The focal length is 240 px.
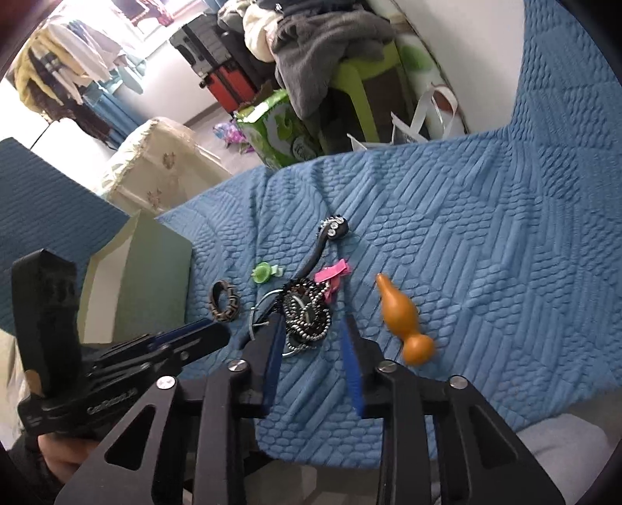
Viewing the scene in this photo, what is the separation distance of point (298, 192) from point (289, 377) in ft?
0.72

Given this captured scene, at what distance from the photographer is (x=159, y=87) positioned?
1.43 m

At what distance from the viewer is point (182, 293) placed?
0.981ft

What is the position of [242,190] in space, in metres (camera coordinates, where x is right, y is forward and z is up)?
(-0.103, 0.349, 0.106)

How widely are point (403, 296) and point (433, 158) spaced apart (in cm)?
18.7

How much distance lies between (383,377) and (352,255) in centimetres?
17.2

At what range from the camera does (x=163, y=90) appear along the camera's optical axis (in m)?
1.48

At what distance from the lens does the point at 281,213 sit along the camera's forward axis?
29.2cm

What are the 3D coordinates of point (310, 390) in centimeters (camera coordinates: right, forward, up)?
(0.1, 19.2, -11.8)

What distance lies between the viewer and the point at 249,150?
115.2cm

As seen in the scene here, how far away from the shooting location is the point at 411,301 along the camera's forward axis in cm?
17.9

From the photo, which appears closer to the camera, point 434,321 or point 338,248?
point 434,321

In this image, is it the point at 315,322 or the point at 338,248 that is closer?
the point at 315,322

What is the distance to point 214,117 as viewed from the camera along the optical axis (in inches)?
67.38

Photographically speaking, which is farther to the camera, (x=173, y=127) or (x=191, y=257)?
(x=173, y=127)

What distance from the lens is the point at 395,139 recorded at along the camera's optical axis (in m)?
0.48

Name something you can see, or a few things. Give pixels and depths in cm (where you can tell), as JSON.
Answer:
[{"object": "gourd", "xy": [402, 319], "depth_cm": 17.4}, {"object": "chains", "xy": [307, 315]}]

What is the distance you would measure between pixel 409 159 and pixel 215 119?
6.488 feet
